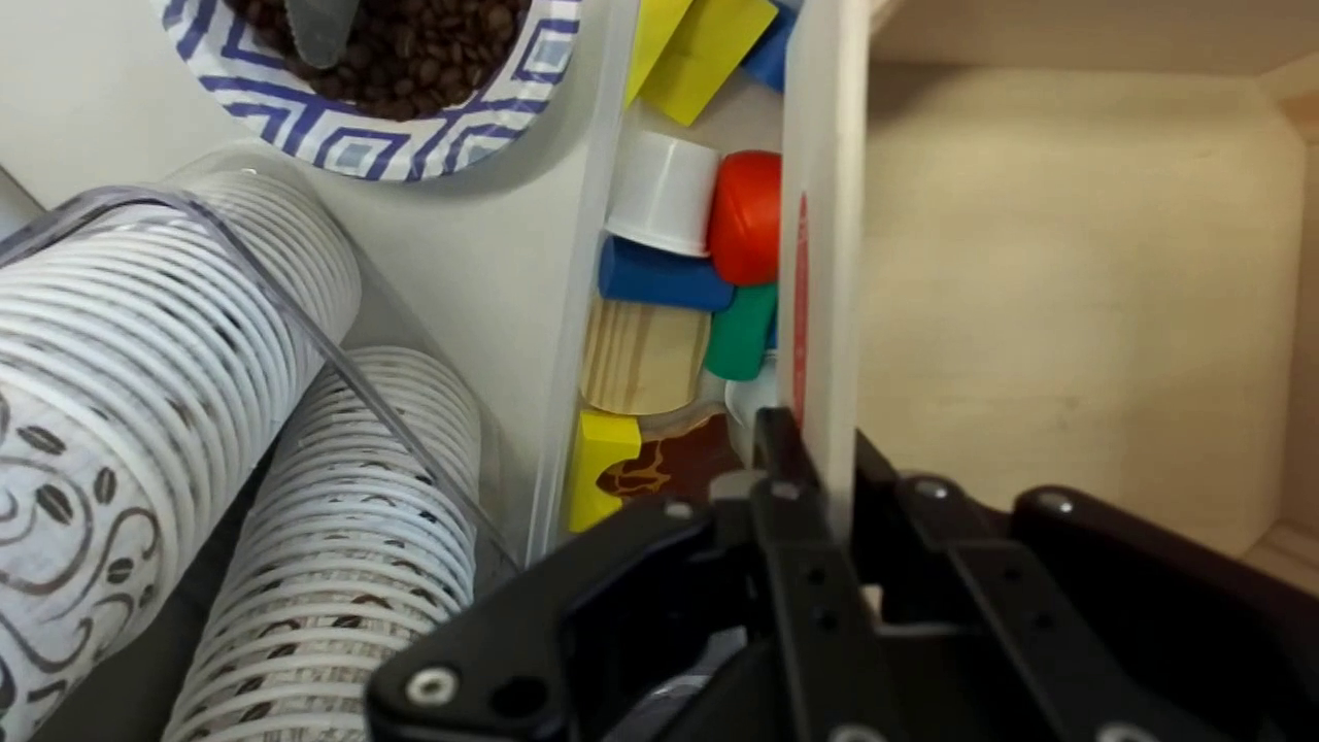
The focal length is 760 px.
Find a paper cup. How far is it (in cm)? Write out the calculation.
Pixel: (666, 171)
Endpoints: (654, 248), (677, 138)
Apparent size = √((677 - 654)² + (248 - 138)²) = 112 px
Actual size ≈ 4.6 cm
Depth = focal length · actual size / apparent size = 760 · 4.6 / 112 = 31.2 cm
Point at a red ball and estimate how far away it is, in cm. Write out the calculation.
Pixel: (739, 238)
Endpoints: (741, 284), (746, 152)
Apparent size = √((746 - 741)² + (284 - 152)²) = 132 px
Actual size ≈ 5.9 cm
Depth = focal length · actual size / apparent size = 760 · 5.9 / 132 = 34.0 cm
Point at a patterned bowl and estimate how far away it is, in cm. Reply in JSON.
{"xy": [368, 147], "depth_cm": 30.4}
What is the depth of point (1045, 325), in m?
0.211
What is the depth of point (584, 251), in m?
0.350
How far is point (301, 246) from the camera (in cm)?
29.7
